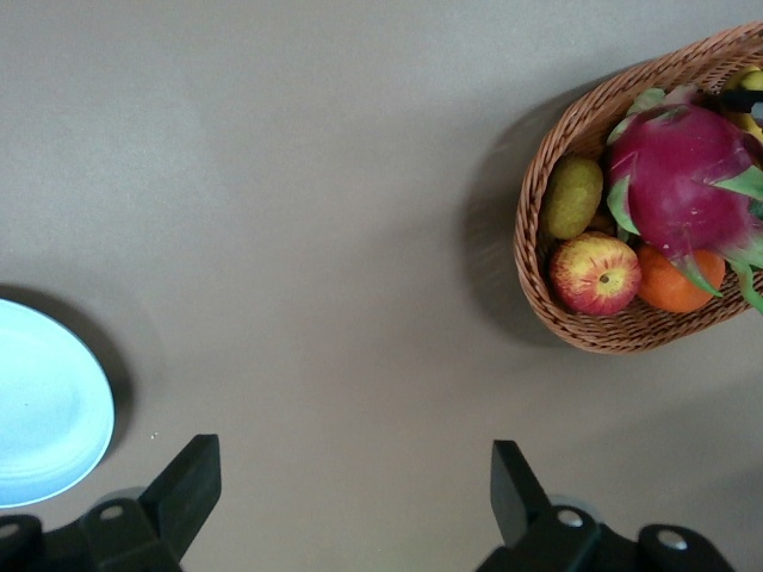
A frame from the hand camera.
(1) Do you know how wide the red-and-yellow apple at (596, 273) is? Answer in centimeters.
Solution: It measures about 7.0 centimeters.
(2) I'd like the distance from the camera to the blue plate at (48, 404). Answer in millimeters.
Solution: The camera is 407 millimeters from the blue plate at (48, 404).
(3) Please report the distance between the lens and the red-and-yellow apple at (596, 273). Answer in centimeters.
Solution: The camera is 37.5 centimeters from the red-and-yellow apple at (596, 273).
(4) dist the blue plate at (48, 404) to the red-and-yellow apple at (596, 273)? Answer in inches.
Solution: About 19.2 inches apart.
